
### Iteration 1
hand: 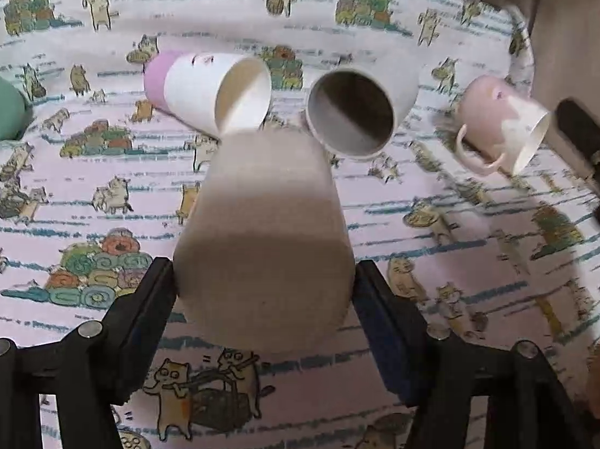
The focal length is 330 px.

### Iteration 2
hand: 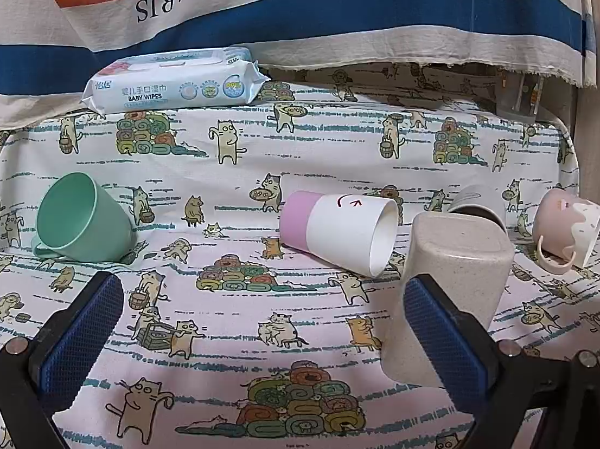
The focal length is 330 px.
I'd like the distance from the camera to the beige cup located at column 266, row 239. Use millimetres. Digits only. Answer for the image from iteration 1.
109
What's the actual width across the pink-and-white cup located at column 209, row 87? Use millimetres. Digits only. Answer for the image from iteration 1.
72
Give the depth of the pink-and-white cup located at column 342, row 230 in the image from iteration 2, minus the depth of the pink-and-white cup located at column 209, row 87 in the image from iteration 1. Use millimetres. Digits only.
42
